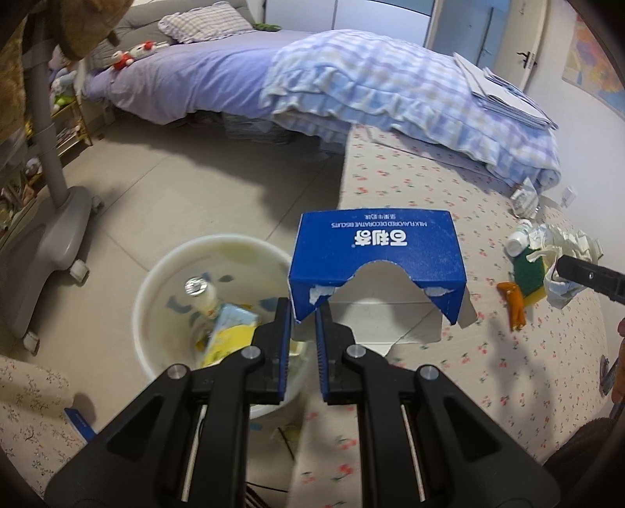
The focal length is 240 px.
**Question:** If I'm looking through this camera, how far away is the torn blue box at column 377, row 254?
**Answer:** around 11.4 centimetres

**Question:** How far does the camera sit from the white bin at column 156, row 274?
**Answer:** around 21.1 centimetres

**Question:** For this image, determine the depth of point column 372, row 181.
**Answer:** around 32.5 centimetres

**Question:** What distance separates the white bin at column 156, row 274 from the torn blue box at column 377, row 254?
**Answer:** around 21.1 centimetres

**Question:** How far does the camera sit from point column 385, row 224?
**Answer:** around 12.4 centimetres

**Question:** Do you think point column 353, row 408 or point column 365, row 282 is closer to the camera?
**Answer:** point column 365, row 282

